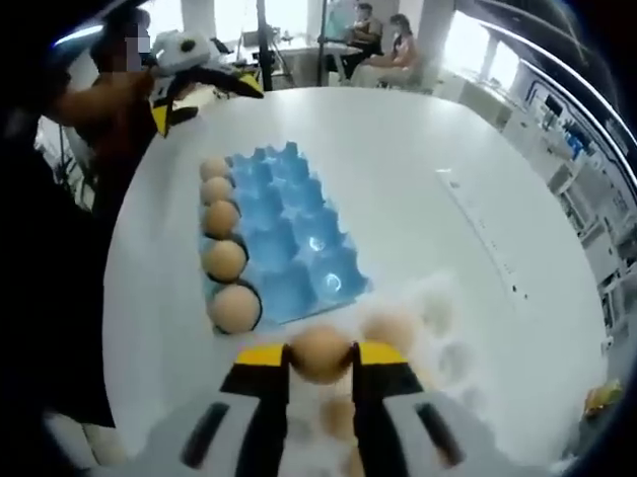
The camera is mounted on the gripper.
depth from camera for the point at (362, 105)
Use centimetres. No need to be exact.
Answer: 46 centimetres
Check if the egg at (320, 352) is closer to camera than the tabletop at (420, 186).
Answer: yes
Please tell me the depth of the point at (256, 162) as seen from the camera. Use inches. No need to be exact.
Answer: 11 inches
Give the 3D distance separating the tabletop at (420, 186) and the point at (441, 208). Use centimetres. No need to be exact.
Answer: 5 centimetres
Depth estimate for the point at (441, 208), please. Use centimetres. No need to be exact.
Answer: 27 centimetres
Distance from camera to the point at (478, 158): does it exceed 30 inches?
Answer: no
